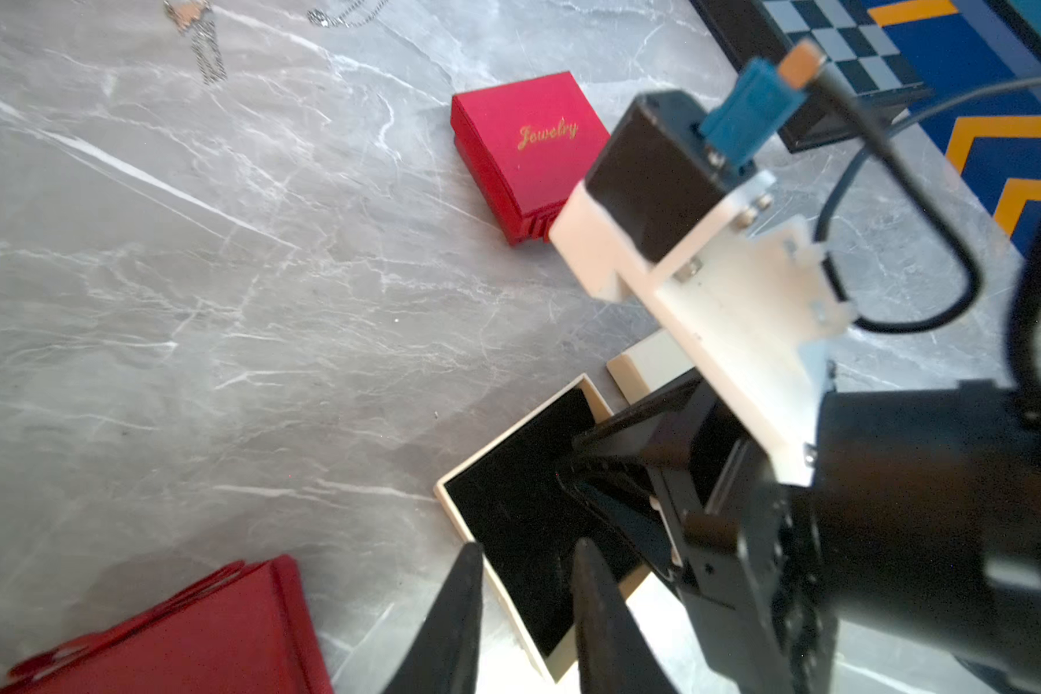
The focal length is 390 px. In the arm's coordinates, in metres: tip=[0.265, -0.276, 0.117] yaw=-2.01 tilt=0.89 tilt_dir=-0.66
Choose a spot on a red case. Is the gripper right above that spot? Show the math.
Red case: at (228, 637)
Going straight down, the gripper lands at: (475, 536)
Offset right in the image: about -0.084 m
Offset up in the image: about -0.026 m
Image right, in the arm's axes = (cos(yaw), sin(yaw)) = (cos(-2.01), sin(-2.01)) = (-0.425, -0.905)
Image up, in the arm's axes = (-sin(yaw), cos(yaw)) = (0.905, -0.425)
Move = offset right * image right + offset up * image up = -0.084 * (-0.425, -0.905) + (-0.026) * (0.905, -0.425) = (0.012, 0.087) m
Target = tip + move = (0.265, -0.276) + (0.012, 0.087) = (0.277, -0.189) m
Distance to move = sqrt(0.012^2 + 0.087^2) = 0.088 m
Lined up (within 0.02 m)? 0.088 >= 0.02, so no
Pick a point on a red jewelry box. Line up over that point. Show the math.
Red jewelry box: at (528, 128)
Going straight down, the gripper lands at: (475, 536)
Offset right in the image: about 0.015 m
Offset up in the image: about 0.206 m
Image right, in the arm's axes = (cos(yaw), sin(yaw)) = (cos(-2.01), sin(-2.01)) = (-0.425, -0.905)
Image up, in the arm's axes = (-sin(yaw), cos(yaw)) = (0.905, -0.425)
Move = offset right * image right + offset up * image up = 0.015 * (-0.425, -0.905) + 0.206 * (0.905, -0.425) = (0.180, -0.101) m
Target = tip + move = (0.265, -0.276) + (0.180, -0.101) = (0.445, -0.377) m
Distance to move = sqrt(0.180^2 + (-0.101)^2) = 0.206 m
Lined up before the move (within 0.02 m)? 0.206 >= 0.02, so no
